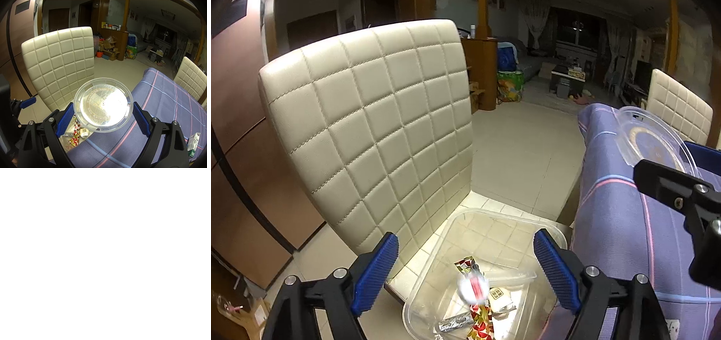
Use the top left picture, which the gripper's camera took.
### I'd like the distance from the camera to the purple striped cloth near 168,103. (in metres)
0.25 m

### What is the depth value of the spot at pixel 115,63 in metres?
2.10 m

### From where this photo was taken, how far away is the spot at pixel 117,69 in metres?
1.89 m

### The spot at pixel 154,26 closer than the spot at pixel 125,64? Answer yes or no.
No

### Give the depth of the spot at pixel 84,145 relative to the camera. (in metres)
0.15 m

### Depth estimate for the spot at pixel 124,56, please. (in metres)
2.27 m

